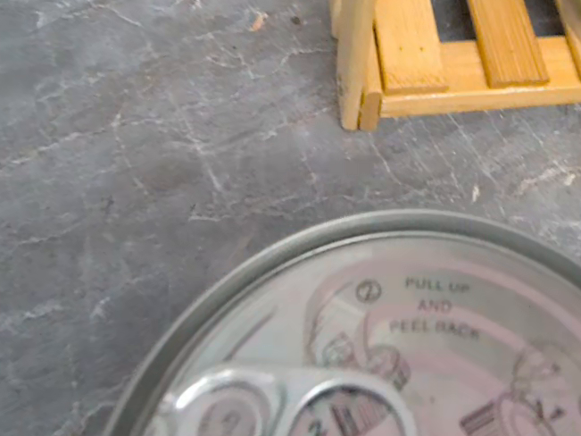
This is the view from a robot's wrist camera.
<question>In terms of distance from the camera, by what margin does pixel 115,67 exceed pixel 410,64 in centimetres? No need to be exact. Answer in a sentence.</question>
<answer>Measured from the camera, pixel 115,67 sits behind pixel 410,64 by 3 centimeters.</answer>
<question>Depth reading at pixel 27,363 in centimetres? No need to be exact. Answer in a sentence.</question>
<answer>The camera is separated from pixel 27,363 by 17 centimeters.</answer>
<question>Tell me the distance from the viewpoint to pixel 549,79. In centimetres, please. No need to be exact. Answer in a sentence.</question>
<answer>Measured from the camera, pixel 549,79 is 17 centimeters away.</answer>
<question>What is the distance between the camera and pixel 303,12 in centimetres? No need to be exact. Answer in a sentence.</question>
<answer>In this image, the depth of pixel 303,12 is roughly 21 centimeters.</answer>
